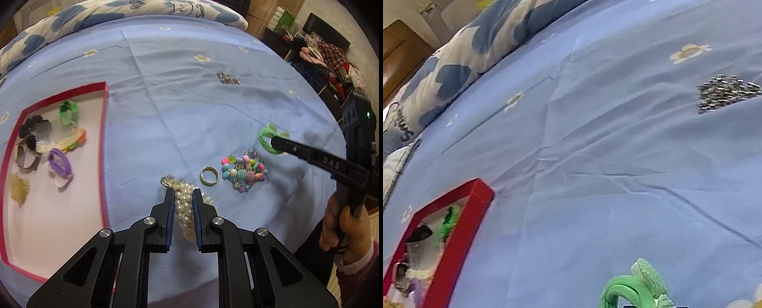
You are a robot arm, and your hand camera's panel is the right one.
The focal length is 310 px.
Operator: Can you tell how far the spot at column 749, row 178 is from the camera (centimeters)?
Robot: 16.3cm
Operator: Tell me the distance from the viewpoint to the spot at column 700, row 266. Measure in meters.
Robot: 0.143m
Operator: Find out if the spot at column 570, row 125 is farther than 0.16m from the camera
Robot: yes
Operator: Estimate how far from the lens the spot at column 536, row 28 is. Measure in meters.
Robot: 0.896m
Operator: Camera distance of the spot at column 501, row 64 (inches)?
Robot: 36.4in
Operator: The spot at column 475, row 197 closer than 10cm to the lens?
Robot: no
